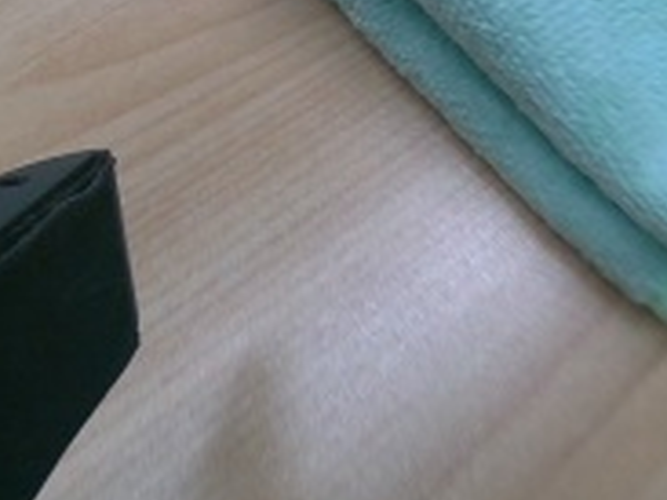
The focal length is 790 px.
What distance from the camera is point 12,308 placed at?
0.073 metres

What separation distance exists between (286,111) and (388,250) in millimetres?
34

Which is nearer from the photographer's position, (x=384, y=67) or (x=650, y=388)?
(x=650, y=388)

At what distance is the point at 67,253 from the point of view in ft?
0.262

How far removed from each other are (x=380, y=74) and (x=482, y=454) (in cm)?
7.2

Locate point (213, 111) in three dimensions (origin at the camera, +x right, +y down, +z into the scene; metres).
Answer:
(-0.022, -0.026, 0.151)

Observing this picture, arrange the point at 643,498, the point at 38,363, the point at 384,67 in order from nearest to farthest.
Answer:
the point at 38,363, the point at 643,498, the point at 384,67

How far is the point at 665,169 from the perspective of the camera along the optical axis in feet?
0.371

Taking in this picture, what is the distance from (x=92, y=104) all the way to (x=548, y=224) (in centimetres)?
8.7

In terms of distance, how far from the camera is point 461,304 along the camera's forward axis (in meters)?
0.131

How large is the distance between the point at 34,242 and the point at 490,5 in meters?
0.082

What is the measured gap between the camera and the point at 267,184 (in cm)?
14.4

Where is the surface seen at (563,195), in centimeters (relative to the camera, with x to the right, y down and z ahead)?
(3.9, -0.9, 12.9)

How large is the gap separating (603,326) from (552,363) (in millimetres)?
11

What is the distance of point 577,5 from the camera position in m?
0.123

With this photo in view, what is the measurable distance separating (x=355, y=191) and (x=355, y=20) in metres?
0.034

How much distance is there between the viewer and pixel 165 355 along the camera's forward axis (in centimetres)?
13.5

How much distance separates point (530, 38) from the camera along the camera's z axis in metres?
0.123

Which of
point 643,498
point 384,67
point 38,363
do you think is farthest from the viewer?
point 384,67

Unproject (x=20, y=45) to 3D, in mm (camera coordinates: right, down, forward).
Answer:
(-59, -40, 161)

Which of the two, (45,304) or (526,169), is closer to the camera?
(45,304)

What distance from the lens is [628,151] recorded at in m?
0.116
